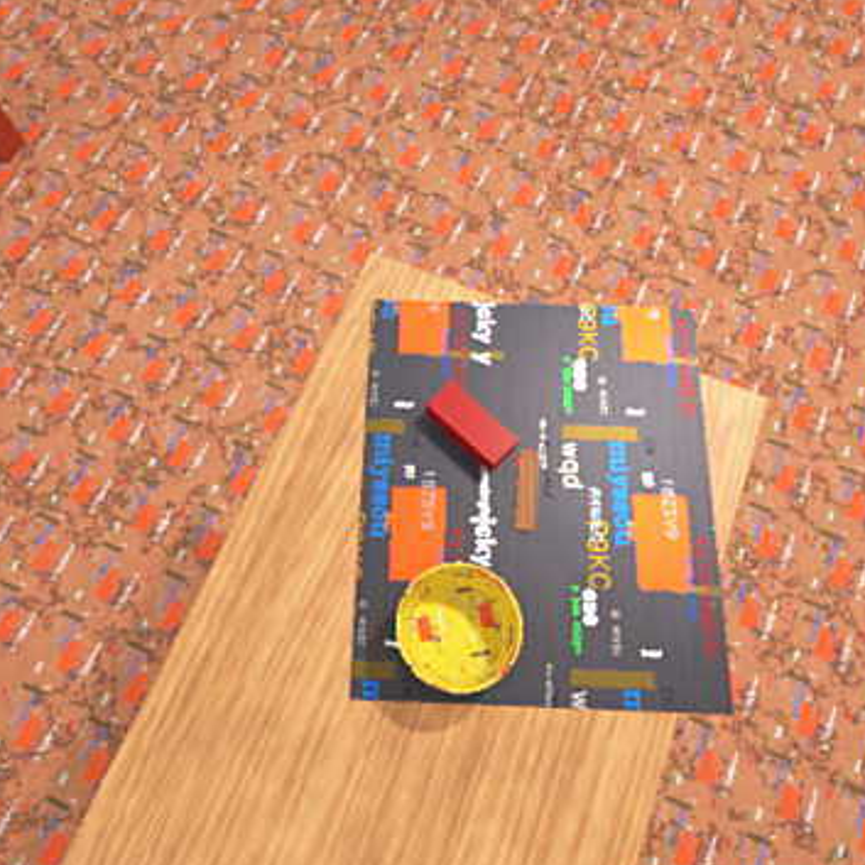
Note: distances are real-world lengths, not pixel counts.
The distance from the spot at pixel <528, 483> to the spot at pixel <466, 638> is 18.4 cm.
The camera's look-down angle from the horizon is 71 degrees.
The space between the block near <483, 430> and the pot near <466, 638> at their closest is 12.0 cm.
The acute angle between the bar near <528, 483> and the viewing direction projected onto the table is 2 degrees.
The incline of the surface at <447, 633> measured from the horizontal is 0 degrees.
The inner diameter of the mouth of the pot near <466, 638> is 12.1 cm.
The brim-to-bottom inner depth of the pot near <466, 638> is 6.2 cm.
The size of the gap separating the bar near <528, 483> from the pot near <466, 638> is 7.6 cm.
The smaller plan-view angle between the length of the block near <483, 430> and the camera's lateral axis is 43 degrees.
